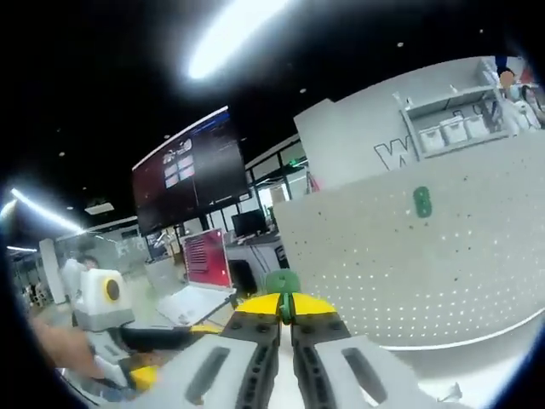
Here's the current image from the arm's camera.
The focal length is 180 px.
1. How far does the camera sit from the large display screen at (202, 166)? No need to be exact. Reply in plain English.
From the lens, the large display screen at (202, 166) is about 573 millimeters away.
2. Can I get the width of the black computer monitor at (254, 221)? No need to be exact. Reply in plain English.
The black computer monitor at (254, 221) is approximately 376 millimeters in width.
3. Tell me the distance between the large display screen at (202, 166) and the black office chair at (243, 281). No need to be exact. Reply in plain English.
The black office chair at (243, 281) lies at a distance from the large display screen at (202, 166) of about 2207 millimeters.
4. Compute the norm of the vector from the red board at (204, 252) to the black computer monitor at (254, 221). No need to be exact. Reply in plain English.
The direct distance between the red board at (204, 252) and the black computer monitor at (254, 221) works out to 2363 millimeters.
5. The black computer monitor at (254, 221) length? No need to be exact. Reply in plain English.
In real life, the black computer monitor at (254, 221) is about 545 millimeters long.
